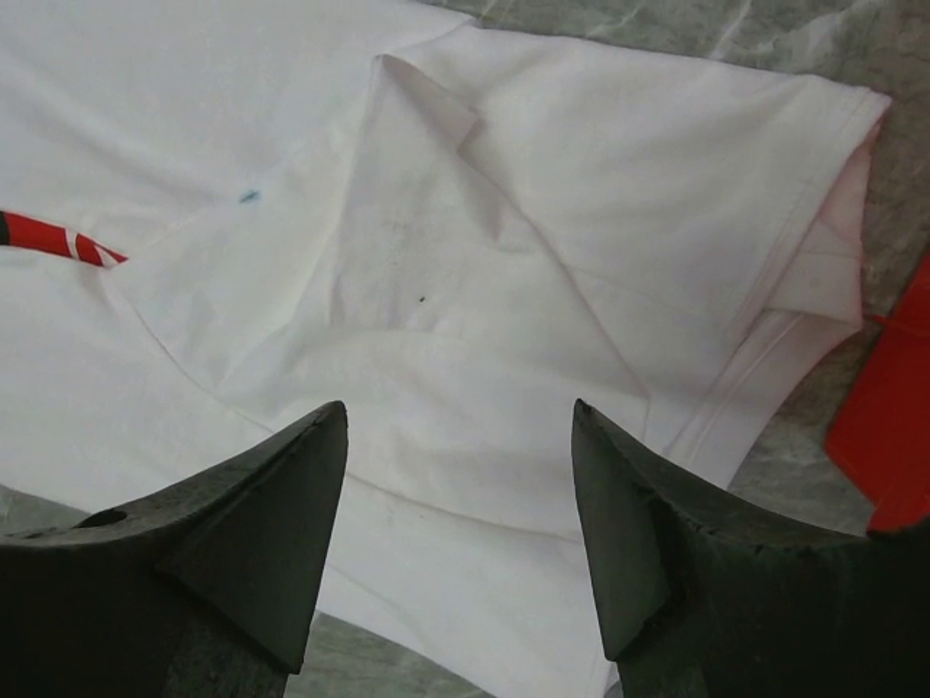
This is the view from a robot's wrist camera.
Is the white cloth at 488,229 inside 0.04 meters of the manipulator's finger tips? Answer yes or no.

no

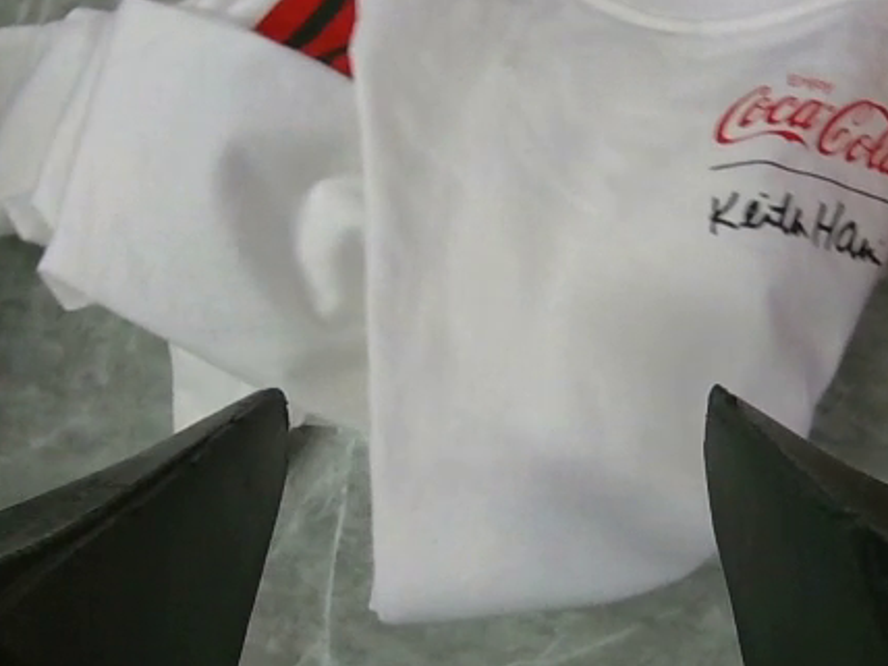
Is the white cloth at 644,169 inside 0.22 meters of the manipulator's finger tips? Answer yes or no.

yes

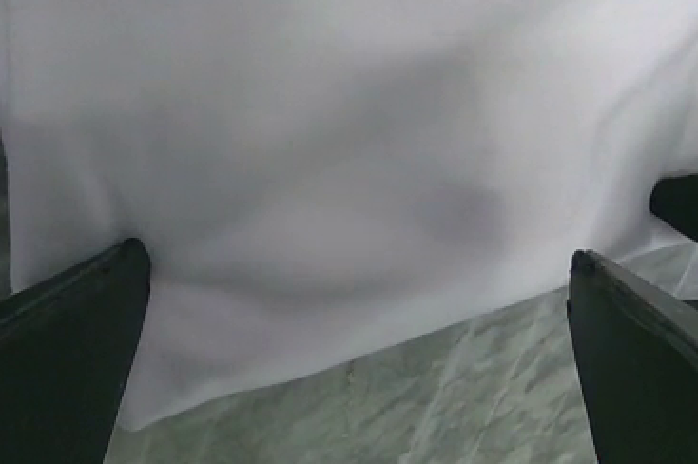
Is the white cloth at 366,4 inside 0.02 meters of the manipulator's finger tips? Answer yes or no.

no

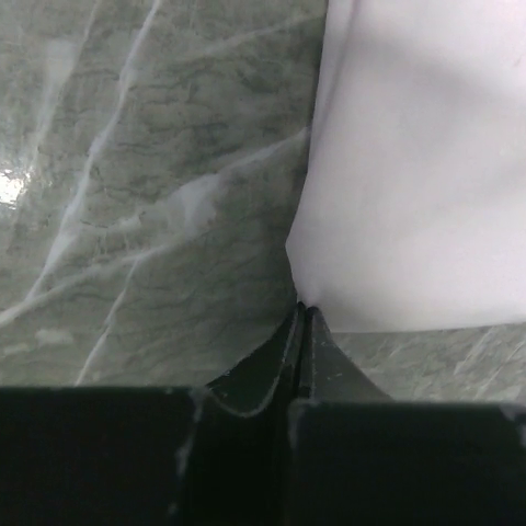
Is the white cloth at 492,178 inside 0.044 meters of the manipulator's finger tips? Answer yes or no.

no

